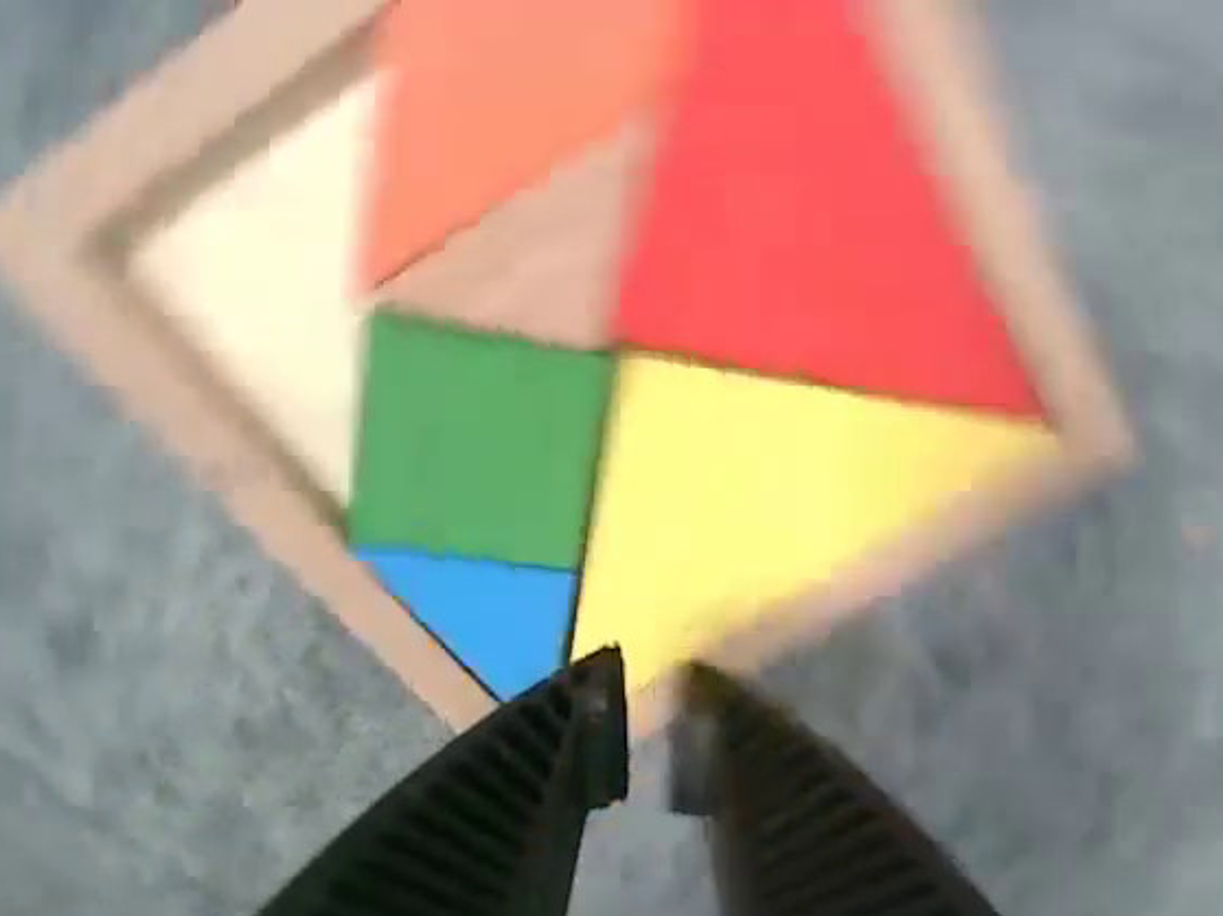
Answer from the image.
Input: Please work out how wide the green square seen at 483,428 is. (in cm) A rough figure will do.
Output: 3 cm
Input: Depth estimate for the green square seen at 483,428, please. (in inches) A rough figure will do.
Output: 6 in
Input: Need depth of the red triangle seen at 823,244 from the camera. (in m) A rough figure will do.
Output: 0.14 m
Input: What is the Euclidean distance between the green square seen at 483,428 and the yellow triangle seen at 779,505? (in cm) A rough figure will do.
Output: 5 cm
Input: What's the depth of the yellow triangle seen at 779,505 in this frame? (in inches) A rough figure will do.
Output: 6 in
